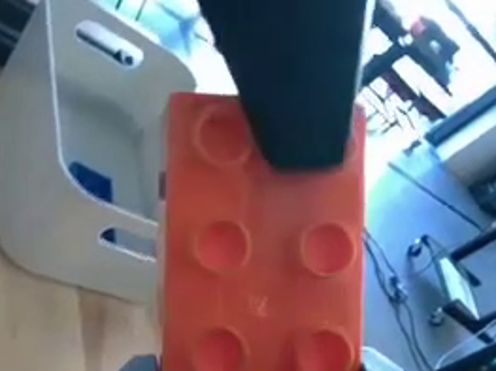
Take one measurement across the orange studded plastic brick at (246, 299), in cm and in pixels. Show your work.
Actual size ~ 3.0 cm
Opposite edges: (163, 298), (361, 302)
Size in pixels = sqrt((361 - 163)**2 + (302 - 298)**2) = 198 px
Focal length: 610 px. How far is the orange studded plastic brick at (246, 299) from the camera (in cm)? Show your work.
Depth = focal length * actual size / size in pixels = 610 * 3.0 / 198 = 9.2 cm
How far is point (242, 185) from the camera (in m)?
0.093
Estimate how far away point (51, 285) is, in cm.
38.3
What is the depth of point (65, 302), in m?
0.383
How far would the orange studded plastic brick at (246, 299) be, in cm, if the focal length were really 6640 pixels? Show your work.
Depth = focal length * actual size / size in pixels = 6640 * 3.0 / 198 = 100.6 cm
